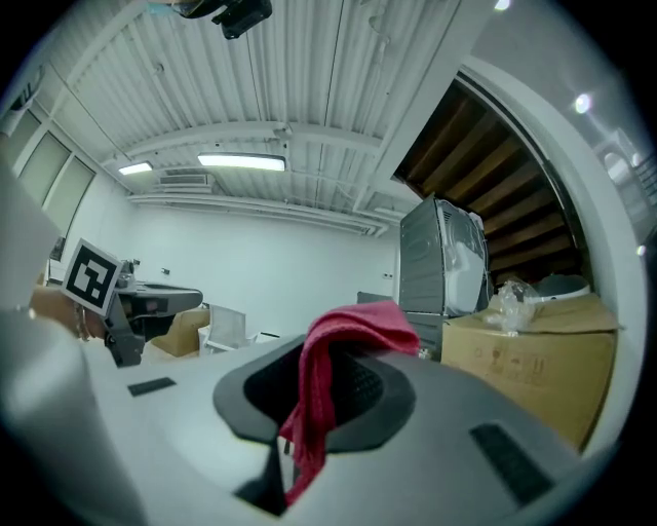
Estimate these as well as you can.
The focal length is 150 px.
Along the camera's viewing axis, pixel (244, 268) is 2.60 m out.
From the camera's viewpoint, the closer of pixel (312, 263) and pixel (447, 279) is pixel (447, 279).
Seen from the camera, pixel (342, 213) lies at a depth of 2.74 m.
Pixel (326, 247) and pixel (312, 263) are 0.41 m apart.
